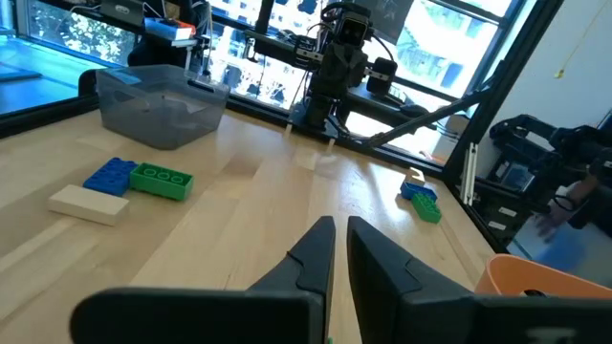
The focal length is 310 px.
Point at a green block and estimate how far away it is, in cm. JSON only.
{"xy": [158, 181], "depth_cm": 36.8}
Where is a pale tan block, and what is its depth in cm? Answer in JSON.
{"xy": [79, 202], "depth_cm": 31.5}
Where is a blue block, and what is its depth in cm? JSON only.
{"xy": [109, 181], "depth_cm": 34.6}
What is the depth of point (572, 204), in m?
0.85
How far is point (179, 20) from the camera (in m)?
2.18
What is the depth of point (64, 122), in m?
0.46
